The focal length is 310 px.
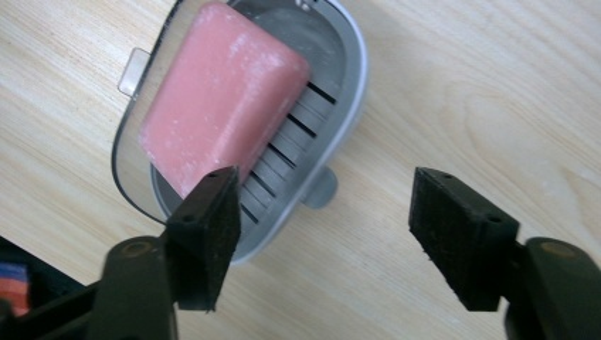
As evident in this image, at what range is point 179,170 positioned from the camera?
0.158 meters

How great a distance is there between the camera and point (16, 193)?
210 mm

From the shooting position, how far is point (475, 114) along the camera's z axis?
0.170 metres

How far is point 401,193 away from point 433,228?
0.100m

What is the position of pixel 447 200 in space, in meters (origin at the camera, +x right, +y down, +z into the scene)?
(0.040, 0.008, 0.082)

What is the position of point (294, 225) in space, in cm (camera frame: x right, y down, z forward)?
(-0.3, 3.6, 19.9)

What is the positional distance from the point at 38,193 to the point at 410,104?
24.9cm

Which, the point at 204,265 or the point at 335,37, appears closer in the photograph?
the point at 204,265

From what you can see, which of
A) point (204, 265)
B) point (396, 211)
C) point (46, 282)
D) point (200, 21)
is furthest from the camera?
point (46, 282)

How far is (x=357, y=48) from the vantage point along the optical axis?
0.142 meters

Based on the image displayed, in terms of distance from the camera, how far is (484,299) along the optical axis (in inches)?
2.88

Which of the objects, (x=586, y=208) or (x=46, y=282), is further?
(x=46, y=282)

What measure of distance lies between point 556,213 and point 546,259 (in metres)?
0.158

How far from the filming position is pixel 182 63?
5.99 inches

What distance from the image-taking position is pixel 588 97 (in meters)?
0.163

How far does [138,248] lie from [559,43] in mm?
208

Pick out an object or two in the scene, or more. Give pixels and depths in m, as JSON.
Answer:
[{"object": "grey soap dish", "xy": [339, 85], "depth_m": 0.154}, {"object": "pink soap bar", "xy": [220, 91], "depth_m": 0.146}]

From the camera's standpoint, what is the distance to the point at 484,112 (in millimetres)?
170
